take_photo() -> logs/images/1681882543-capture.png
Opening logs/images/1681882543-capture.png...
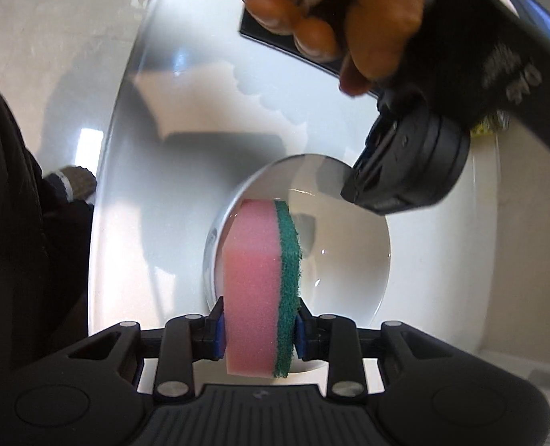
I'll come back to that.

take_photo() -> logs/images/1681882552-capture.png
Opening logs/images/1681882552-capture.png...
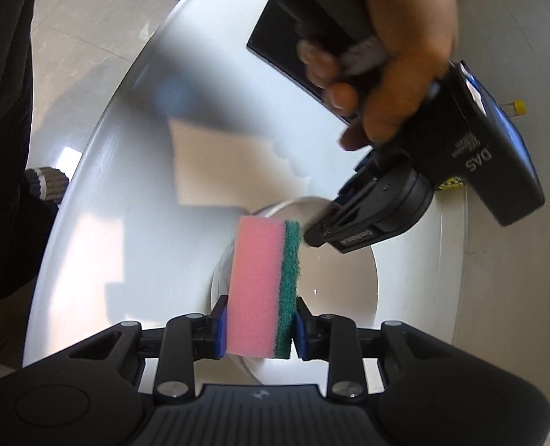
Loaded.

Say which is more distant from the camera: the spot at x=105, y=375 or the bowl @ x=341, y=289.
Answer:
The bowl @ x=341, y=289
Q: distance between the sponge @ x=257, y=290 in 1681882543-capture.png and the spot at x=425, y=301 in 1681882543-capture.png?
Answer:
~15.3 inches
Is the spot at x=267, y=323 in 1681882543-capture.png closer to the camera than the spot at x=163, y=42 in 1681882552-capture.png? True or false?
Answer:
True
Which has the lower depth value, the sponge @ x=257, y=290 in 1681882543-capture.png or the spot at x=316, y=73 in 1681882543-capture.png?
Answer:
The sponge @ x=257, y=290 in 1681882543-capture.png
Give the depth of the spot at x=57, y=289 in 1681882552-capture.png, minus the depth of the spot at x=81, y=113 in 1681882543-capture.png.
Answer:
-25.5 inches
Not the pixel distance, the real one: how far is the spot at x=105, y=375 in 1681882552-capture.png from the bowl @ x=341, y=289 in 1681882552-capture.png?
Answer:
~9.9 inches
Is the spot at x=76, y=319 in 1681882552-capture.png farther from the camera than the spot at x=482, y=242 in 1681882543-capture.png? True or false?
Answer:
False
